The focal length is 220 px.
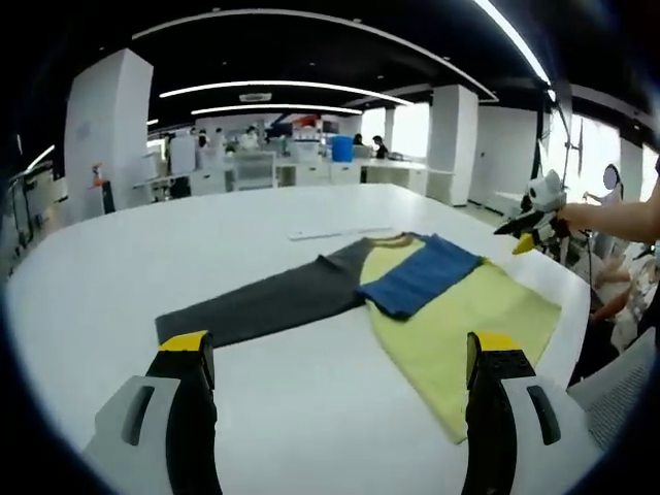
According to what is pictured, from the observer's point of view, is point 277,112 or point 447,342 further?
point 277,112

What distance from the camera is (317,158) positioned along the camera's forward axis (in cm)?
241.0

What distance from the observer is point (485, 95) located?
11.006 ft

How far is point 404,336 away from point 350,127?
741.6 centimetres

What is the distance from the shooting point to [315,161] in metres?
2.396

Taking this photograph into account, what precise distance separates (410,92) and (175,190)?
549.3cm

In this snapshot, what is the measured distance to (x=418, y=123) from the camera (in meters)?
4.936

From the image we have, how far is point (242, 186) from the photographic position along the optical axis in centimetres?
209.0

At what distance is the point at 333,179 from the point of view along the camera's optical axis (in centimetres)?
251.5

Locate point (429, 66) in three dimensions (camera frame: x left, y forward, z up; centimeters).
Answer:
(-170.4, 289.9, 334.4)

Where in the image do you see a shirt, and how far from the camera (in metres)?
[453, 320], 0.276 metres

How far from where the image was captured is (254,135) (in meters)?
5.312

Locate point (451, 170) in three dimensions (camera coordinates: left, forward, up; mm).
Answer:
(-2303, 3956, 1483)

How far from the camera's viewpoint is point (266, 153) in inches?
80.15

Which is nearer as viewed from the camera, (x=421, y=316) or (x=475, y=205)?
(x=421, y=316)

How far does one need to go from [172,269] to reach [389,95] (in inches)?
246.64

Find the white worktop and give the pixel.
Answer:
(206,227)

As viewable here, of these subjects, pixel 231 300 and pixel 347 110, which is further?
pixel 347 110

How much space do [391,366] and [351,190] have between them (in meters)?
0.890
